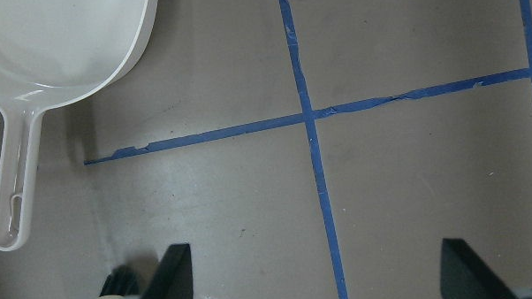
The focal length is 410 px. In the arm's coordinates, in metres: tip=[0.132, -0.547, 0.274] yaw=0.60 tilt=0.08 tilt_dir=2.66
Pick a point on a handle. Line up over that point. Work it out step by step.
Handle: at (22, 124)
Spot straight below the gripper: (305, 147)
Gap right in the picture ≈ -0.267 m
Gap up in the picture ≈ 0.035 m
Picture right, in the arm's axes = (cos(yaw), sin(yaw)) = (cos(0.60), sin(0.60)) = (0.825, 0.565)
Picture up, in the arm's axes = (-sin(yaw), cos(yaw)) = (-0.565, 0.825)
Move = gap right × picture right + gap up × picture up = -0.267 × (0.825, 0.565) + 0.035 × (-0.565, 0.825) = (-0.240, -0.122) m
Goal = tip + move = (0.132, -0.547) + (-0.240, -0.122) = (-0.108, -0.669) m
Distance to move = √((-0.240)² + (-0.122)²) = 0.269 m
Lined up before the move (within 0.02 m)? 0.269 ≥ 0.02, so no
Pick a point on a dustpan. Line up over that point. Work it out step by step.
Dustpan: at (78, 1)
Spot straight below the gripper: (305, 147)
Gap right in the picture ≈ -0.236 m
Gap up in the picture ≈ 0.160 m
Picture right, in the arm's axes = (cos(yaw), sin(yaw)) = (cos(0.60), sin(0.60)) = (0.825, 0.565)
Picture up, in the arm's axes = (-sin(yaw), cos(yaw)) = (-0.565, 0.825)
Move = gap right × picture right + gap up × picture up = -0.236 × (0.825, 0.565) + 0.160 × (-0.565, 0.825) = (-0.285, -0.001) m
Goal = tip + move = (0.132, -0.547) + (-0.285, -0.001) = (-0.153, -0.548) m
Distance to move = √((-0.285)² + (-0.001)²) = 0.285 m
Lined up before the move (within 0.02 m)? 0.285 ≥ 0.02, so no
